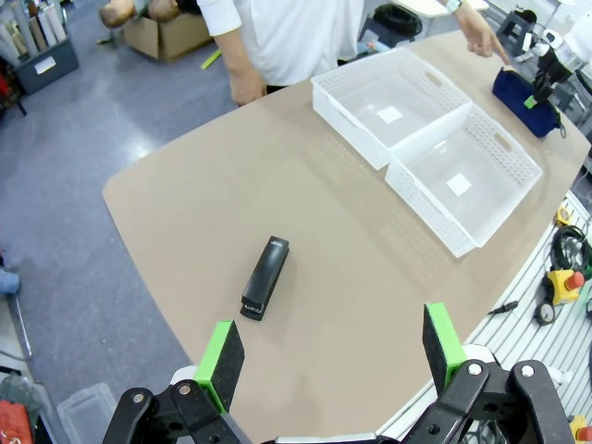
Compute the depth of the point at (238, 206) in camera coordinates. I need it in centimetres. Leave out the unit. 54.5
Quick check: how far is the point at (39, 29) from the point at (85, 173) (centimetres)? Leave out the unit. 134.1
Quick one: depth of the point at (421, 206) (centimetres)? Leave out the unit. 54.1
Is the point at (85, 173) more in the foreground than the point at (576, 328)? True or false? False.
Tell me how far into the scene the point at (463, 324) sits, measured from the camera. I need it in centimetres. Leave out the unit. 48.1
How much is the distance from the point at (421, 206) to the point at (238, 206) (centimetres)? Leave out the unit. 30.6
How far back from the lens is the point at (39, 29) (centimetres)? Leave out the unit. 160.2
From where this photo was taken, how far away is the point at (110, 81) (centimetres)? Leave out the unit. 200.6
